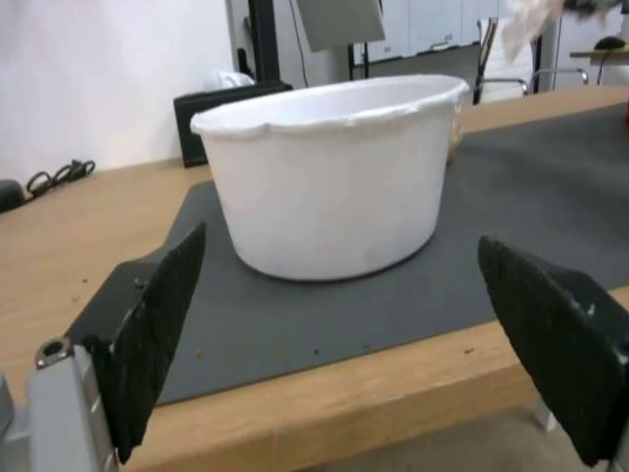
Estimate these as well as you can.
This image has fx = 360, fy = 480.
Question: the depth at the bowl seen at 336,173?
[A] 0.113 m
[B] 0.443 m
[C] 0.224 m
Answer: C

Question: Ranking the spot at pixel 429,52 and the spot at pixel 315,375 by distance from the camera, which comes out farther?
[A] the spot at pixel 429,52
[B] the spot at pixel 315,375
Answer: A

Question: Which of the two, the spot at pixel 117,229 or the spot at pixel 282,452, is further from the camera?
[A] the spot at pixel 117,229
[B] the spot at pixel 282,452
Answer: A

